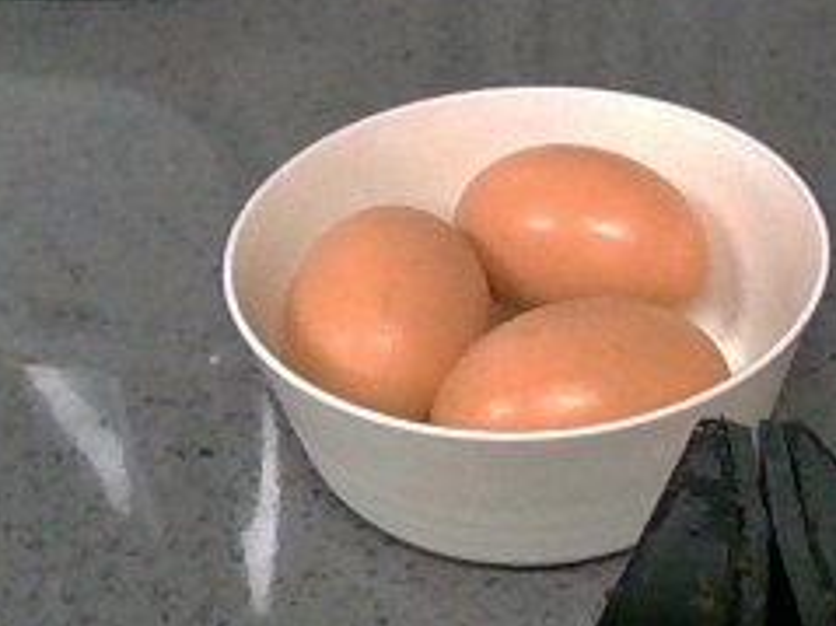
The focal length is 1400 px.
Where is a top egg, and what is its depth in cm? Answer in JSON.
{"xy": [568, 218], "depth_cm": 29.4}
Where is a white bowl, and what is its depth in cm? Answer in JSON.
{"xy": [505, 498], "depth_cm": 23.8}
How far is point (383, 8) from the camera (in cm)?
47.8
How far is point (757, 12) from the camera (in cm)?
47.6
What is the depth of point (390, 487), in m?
0.247
